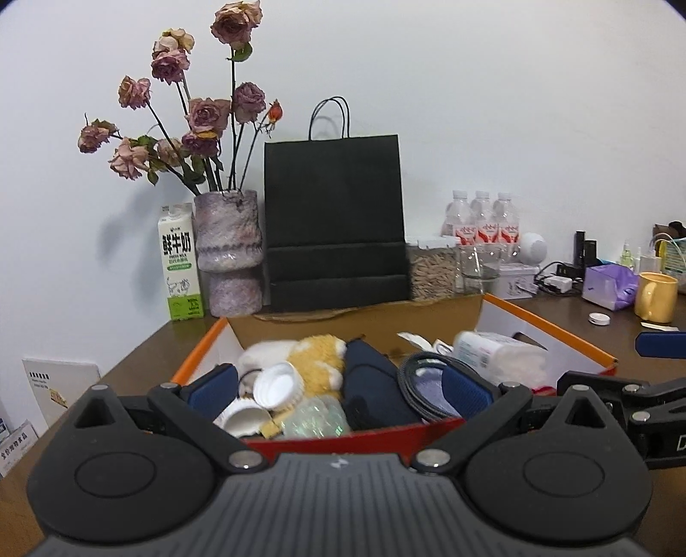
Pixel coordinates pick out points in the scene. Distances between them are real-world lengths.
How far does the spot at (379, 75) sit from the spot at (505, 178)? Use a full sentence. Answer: The Euclidean distance from the spot at (505, 178) to the spot at (379, 75) measures 39.0 cm.
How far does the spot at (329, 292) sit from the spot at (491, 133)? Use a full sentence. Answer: The Euclidean distance from the spot at (491, 133) to the spot at (329, 292) measures 55.4 cm.
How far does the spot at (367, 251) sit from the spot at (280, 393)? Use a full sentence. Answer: The Euclidean distance from the spot at (280, 393) to the spot at (367, 251) measures 39.5 cm.
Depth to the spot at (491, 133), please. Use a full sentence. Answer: Relative to the camera, the spot at (491, 133) sits at a depth of 66.0 cm.
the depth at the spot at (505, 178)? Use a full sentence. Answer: The estimated depth of the spot at (505, 178) from the camera is 68.5 cm.
